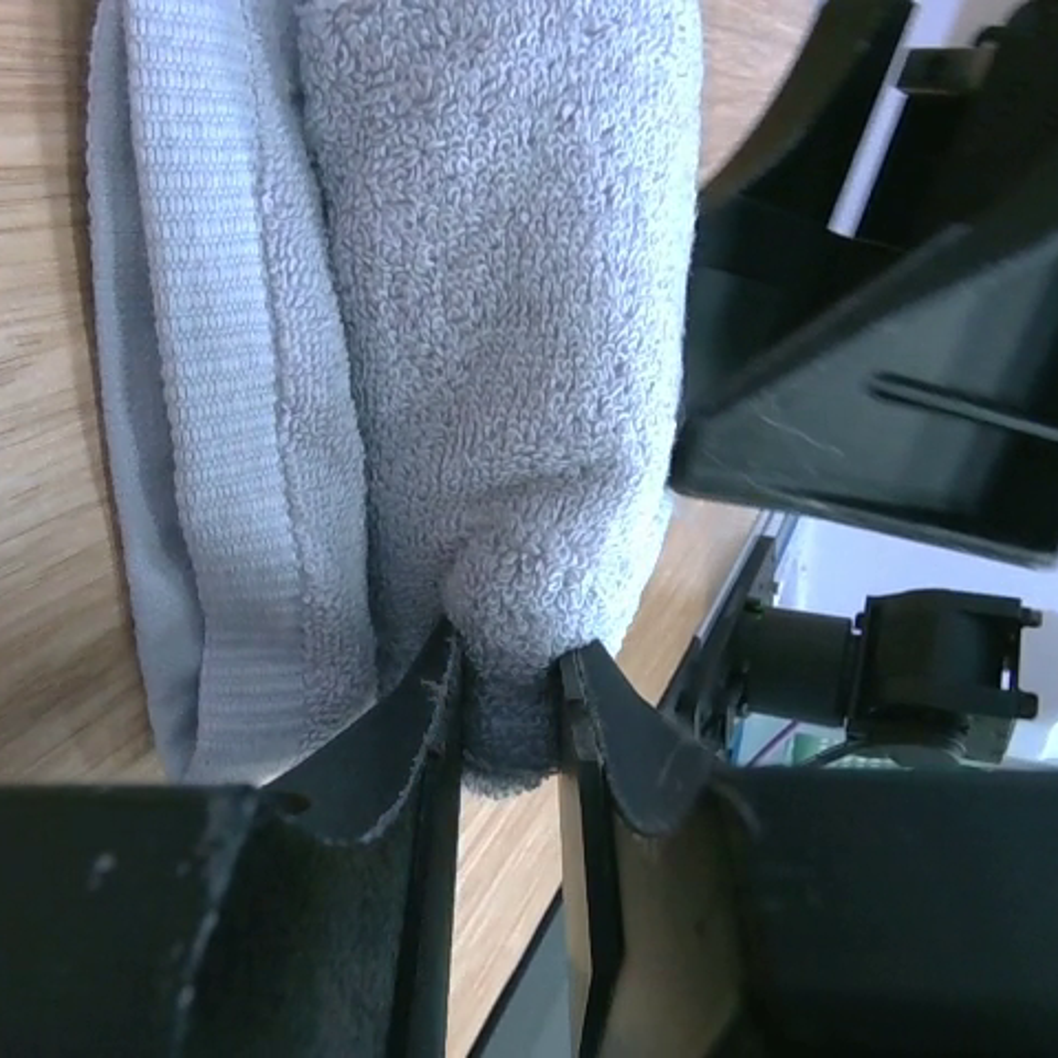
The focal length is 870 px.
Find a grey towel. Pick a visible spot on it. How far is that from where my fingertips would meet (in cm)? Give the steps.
Where the fingertips would meet: at (518, 640), depth ≈ 14.9 cm
Grey towel: at (503, 148), depth ≈ 11.7 cm
Forward = object depth - fingertip depth = 11.7 - 14.9 = -3.2 cm
Right of the fingertips ≈ -0.1 cm
Down from the fingertips ≈ -7.0 cm
Distance = sqrt(forward^2 + right^2 + down^2) = sqrt((-3.2)^2 + (-0.1)^2 + (-7.0)^2) = 7.7 cm
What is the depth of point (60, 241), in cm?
10.6
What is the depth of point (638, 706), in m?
0.102
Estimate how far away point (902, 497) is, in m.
0.157
